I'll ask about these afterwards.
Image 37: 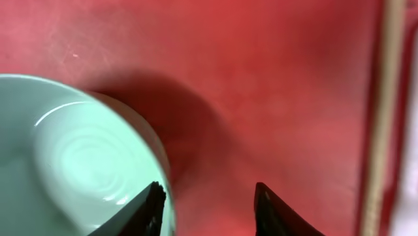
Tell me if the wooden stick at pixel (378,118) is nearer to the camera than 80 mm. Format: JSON {"value": false}
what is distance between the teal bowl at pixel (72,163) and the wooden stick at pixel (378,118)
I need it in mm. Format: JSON {"value_mm": 193}
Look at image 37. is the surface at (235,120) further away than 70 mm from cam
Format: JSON {"value": true}
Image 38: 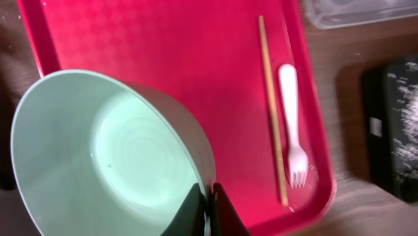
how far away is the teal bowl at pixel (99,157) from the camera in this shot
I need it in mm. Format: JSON {"value_mm": 167}
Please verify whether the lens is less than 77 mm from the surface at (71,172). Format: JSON {"value": false}
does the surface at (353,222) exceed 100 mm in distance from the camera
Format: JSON {"value": true}
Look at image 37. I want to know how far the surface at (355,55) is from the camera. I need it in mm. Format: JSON {"value_mm": 120}
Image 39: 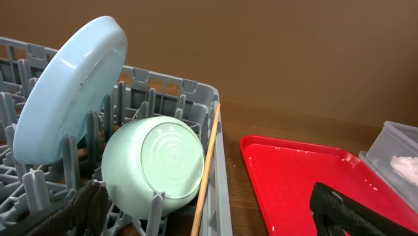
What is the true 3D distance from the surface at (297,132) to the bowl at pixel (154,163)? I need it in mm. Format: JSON {"value_mm": 459}
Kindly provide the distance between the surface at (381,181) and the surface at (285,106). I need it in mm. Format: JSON {"value_mm": 316}
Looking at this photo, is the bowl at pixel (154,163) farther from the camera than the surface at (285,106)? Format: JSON {"value": false}
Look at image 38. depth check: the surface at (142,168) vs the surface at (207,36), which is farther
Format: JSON {"value": "surface at (207,36)"}
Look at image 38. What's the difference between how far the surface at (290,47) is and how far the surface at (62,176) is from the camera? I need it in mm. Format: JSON {"value_mm": 110}
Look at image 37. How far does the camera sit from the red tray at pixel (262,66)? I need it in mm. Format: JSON {"value_mm": 123}
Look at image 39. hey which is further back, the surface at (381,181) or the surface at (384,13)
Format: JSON {"value": "surface at (384,13)"}
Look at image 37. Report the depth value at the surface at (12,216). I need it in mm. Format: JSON {"value_mm": 135}
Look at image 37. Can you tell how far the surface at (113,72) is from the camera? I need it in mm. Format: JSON {"value_mm": 125}
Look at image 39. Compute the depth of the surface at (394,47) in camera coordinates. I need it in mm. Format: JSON {"value_mm": 590}
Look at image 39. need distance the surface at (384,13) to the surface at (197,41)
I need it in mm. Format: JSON {"value_mm": 487}
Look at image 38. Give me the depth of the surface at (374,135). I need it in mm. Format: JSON {"value_mm": 271}
